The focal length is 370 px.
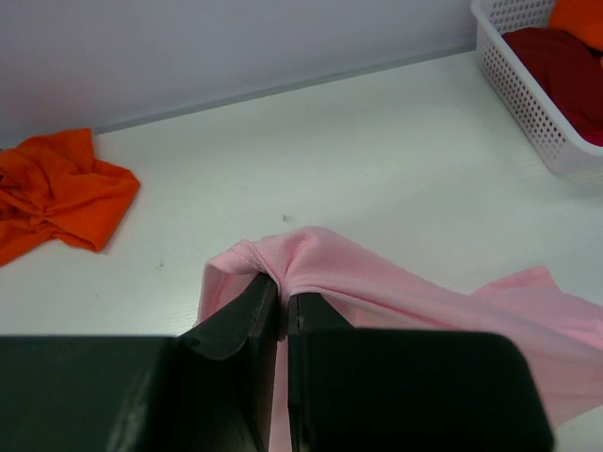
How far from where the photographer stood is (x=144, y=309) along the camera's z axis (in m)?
0.50

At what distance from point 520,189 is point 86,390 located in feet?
2.05

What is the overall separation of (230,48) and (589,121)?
556 millimetres

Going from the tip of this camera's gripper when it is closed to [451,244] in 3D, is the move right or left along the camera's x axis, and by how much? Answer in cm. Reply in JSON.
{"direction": "right", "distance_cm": 22.0}

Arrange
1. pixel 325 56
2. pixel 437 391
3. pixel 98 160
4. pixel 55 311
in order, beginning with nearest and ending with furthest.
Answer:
pixel 437 391, pixel 55 311, pixel 98 160, pixel 325 56

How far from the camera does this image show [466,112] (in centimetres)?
61.6

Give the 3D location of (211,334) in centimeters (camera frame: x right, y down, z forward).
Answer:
(-1.8, 2.2, 7.9)

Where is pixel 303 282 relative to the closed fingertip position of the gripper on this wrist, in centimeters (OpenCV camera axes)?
(0.8, 0.0, -2.9)

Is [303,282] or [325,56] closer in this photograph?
[303,282]

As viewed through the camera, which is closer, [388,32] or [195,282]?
[195,282]

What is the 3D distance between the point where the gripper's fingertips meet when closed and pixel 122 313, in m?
0.43

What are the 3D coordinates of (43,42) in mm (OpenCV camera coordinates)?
(-365, -272, 524)

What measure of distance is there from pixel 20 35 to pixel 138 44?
0.15 m

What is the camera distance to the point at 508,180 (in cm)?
55.1

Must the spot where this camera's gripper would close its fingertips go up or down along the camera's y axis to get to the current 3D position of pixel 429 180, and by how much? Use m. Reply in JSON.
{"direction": "up", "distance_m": 0.095}

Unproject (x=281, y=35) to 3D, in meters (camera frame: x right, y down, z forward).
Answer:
(-0.027, -0.324, 0.603)

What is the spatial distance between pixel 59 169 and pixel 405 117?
1.835 feet

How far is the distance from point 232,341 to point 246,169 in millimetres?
535

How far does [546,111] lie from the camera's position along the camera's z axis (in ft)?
1.58

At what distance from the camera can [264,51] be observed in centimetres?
62.1

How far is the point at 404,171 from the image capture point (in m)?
0.57

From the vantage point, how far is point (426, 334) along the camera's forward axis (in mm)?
34

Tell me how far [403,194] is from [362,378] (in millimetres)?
545

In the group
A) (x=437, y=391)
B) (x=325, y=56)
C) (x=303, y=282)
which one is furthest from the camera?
(x=325, y=56)

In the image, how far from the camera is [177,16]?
1.763 ft

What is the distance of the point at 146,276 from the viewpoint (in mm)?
518

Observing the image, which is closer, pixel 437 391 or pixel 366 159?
pixel 437 391
